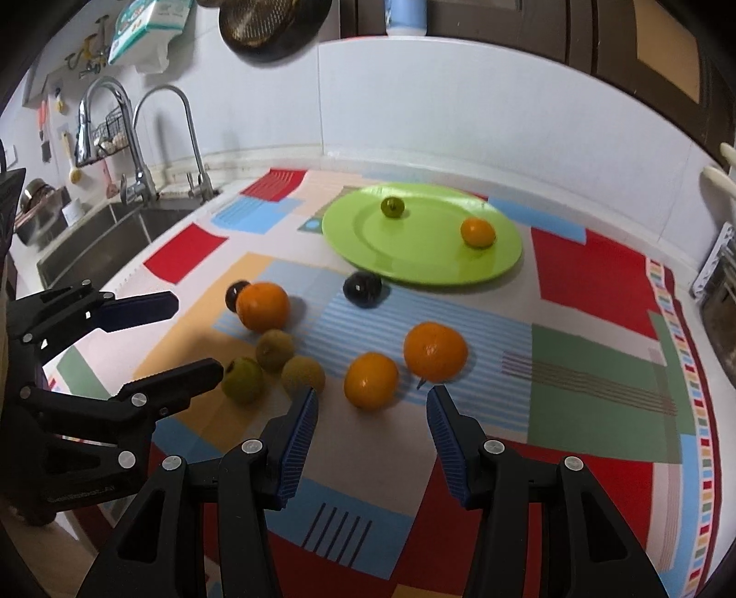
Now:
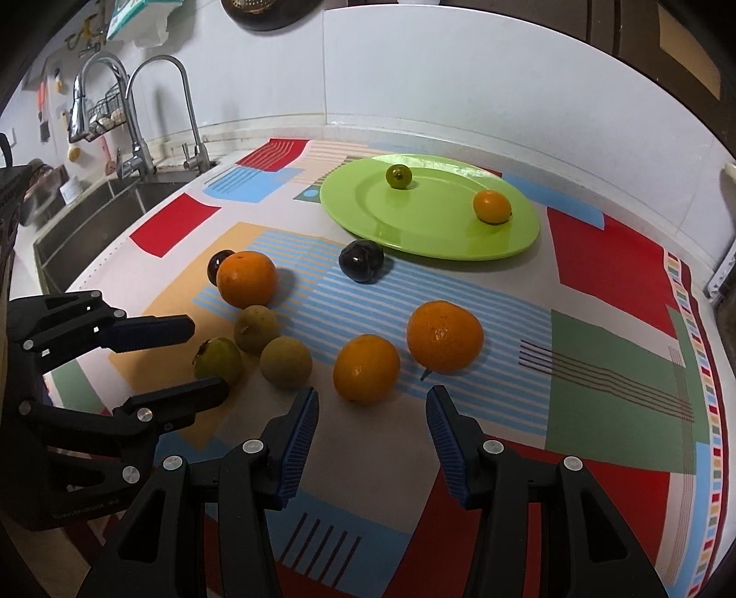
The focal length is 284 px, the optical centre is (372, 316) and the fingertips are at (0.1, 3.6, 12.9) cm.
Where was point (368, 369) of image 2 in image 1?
[372, 380]
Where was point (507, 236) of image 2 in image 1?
[492, 259]
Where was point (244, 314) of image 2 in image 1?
[265, 338]
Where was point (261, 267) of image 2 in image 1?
[276, 297]
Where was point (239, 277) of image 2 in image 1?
[258, 305]
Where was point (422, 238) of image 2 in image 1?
[415, 265]
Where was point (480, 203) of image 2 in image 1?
[467, 230]
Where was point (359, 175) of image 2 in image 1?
[356, 205]
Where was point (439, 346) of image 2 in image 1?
[430, 360]
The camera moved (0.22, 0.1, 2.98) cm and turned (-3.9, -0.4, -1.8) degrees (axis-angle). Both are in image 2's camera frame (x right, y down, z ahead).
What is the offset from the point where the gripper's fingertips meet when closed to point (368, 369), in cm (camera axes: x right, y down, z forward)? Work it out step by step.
Match in image 1: (372, 380)
Lens distortion: small
Corrected for the turn = (372, 380) rotated by (3.9, 0.4, 1.8) degrees = (372, 360)
Shift in y = 360 - 369 = -9 px, too small to triangulate
Depth ≈ 12.6 cm
Right of the camera = (x - centre x) · depth / focal length = (368 - 372) · 12.6 / 284 = -0.2 cm
Down from the camera = (y - centre y) · depth / focal length = (369 - 316) · 12.6 / 284 = 2.4 cm
From the fingertips = (right, down, depth) - fingertips = (-0.2, 2.4, 12.6) - (0.1, 3.6, 12.9) = (-0.3, -1.2, -0.3) cm
Is that point where the fingertips would close? maybe
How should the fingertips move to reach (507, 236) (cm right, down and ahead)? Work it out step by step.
Match in image 1: (492, 259)
Lens distortion: too large to triangulate
Depth ≈ 21.8 cm
Right of the camera ≈ 11.6 cm
Down from the camera ≈ -6.9 cm
From the fingertips = (right, down, depth) - fingertips = (11.6, -6.9, 21.8) - (0.1, 3.6, 12.9) = (11.5, -10.5, 8.9) cm
Is that point where the fingertips would close? no
